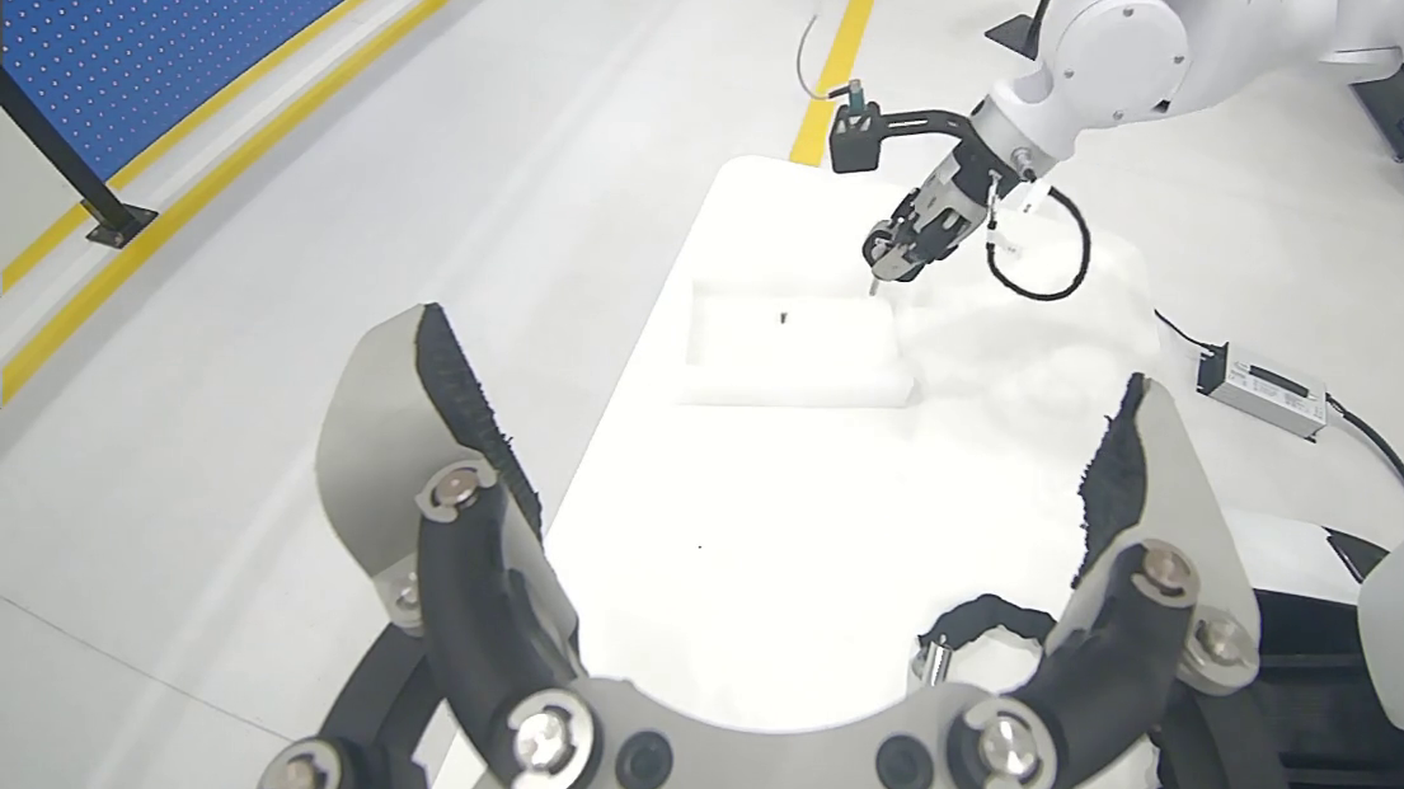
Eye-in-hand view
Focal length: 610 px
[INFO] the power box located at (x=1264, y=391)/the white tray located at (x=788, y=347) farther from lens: The power box.
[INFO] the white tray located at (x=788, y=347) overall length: 24.6 centimetres.
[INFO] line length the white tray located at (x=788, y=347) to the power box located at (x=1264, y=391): 134.9 centimetres.
